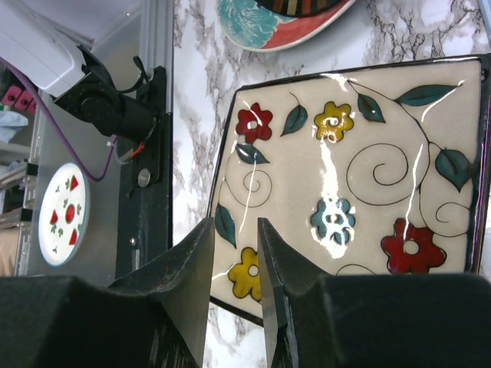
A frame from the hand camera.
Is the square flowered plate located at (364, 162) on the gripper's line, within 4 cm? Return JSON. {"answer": false}
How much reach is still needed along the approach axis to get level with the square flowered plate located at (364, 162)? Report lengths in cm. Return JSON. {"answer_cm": 7.8}
